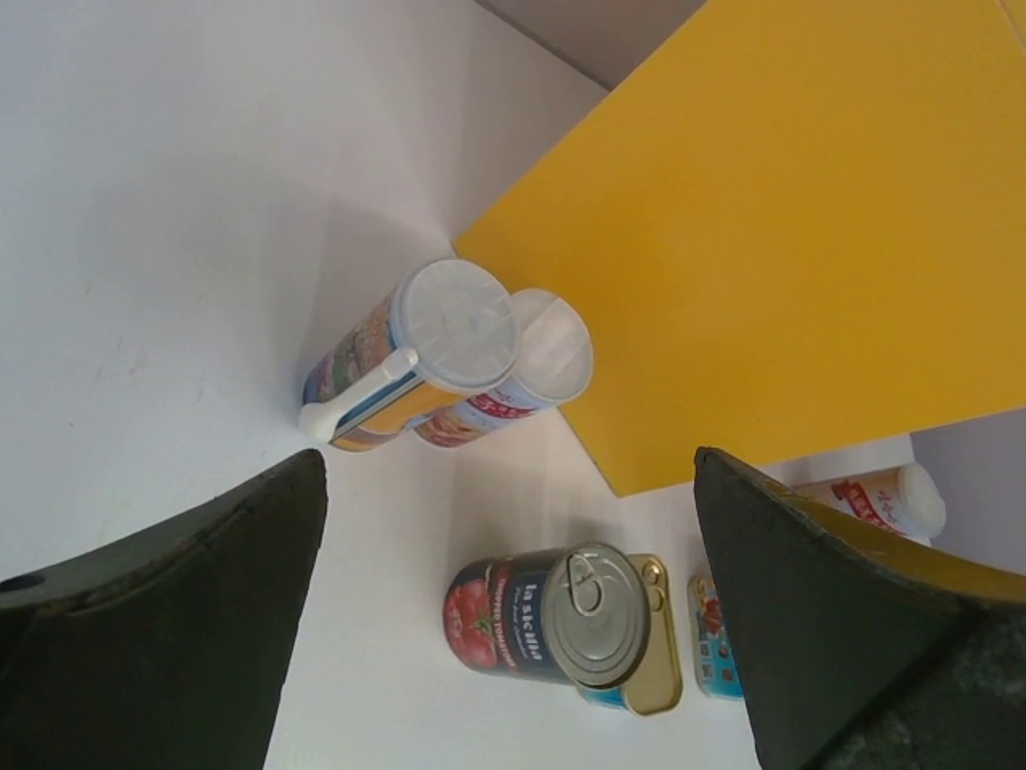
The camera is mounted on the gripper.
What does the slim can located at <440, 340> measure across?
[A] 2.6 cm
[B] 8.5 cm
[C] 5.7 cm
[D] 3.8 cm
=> C
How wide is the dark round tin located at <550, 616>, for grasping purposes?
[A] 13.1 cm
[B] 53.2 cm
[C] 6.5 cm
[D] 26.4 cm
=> C
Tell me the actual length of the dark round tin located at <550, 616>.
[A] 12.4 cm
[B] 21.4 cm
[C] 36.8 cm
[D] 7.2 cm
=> A
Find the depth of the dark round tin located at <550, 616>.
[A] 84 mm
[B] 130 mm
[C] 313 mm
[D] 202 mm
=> C
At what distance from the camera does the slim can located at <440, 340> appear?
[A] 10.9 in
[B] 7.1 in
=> A
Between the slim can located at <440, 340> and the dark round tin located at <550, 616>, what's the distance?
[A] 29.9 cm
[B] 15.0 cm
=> B
